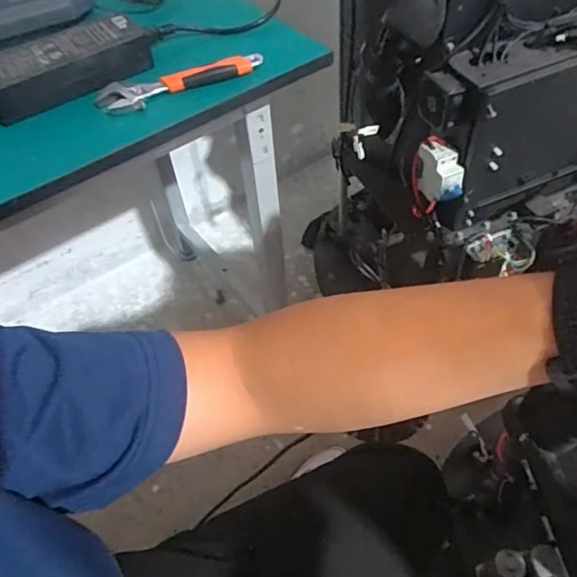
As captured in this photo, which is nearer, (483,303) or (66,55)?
(483,303)

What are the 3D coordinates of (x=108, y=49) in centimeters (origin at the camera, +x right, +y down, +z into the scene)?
(-20.0, -26.6, 57.4)

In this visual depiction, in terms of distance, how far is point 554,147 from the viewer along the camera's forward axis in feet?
2.613

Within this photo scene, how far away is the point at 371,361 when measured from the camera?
0.280 metres

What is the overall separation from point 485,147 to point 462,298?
0.537 m

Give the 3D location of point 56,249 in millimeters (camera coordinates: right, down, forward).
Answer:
(-570, -95, 1268)

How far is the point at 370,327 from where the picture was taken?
286mm

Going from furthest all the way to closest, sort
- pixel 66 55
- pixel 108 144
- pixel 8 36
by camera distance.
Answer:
pixel 8 36 > pixel 66 55 > pixel 108 144

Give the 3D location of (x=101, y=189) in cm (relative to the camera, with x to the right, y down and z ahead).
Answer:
(-43.2, -22.9, 119.4)

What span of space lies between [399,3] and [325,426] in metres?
0.550

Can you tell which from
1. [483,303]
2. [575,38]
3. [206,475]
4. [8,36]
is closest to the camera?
[483,303]

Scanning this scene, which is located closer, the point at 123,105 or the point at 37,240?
the point at 123,105

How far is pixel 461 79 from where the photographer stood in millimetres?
694

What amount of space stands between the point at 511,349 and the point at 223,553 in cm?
37.5

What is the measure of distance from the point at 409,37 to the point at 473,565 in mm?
762

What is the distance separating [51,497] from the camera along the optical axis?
291 mm

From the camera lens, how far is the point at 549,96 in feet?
2.277

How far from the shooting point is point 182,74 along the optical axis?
575mm

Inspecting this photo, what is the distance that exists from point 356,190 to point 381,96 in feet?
1.465

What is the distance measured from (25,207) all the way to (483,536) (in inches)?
30.53

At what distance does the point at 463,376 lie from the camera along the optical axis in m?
0.255

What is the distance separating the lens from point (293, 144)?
61.37 inches

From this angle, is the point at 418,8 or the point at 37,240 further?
the point at 37,240
